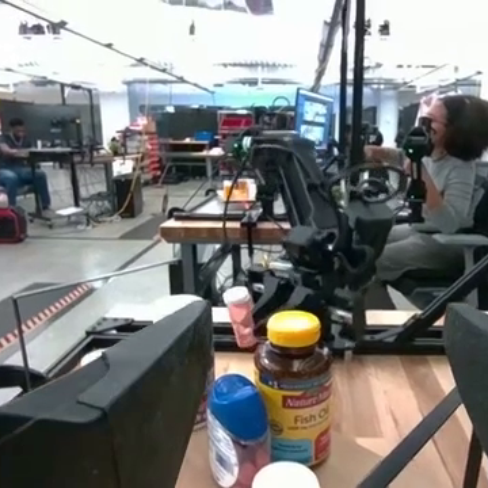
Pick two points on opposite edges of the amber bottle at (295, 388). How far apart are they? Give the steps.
Physical span ≈ 6.5 cm
Endpoints: (258, 387), (332, 389)
Apparent span = √((332 - 258)² + (389 - 387)²) = 74 px
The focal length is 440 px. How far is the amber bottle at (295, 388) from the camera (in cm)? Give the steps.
Distance = focal length × physical span / apparent span = 440 × 6.5 / 74 = 38.6 cm
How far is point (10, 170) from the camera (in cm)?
488.4
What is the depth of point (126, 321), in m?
0.764
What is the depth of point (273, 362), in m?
0.387
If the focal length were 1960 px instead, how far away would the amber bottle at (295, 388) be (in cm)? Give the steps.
Distance = focal length × physical span / apparent span = 1960 × 6.5 / 74 = 172.2 cm
